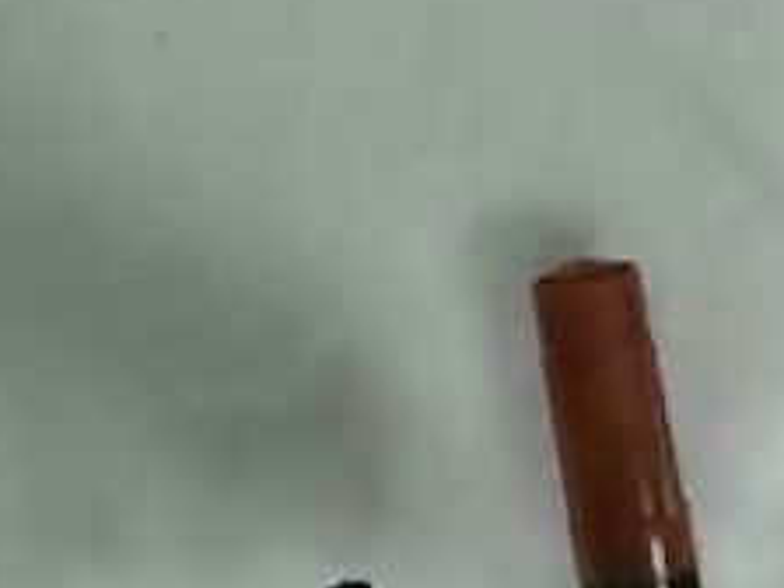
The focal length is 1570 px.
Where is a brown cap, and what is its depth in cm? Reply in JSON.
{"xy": [624, 509], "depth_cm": 13.4}
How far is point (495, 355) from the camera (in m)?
0.138
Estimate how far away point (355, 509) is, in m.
0.140
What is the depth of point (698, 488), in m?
0.143
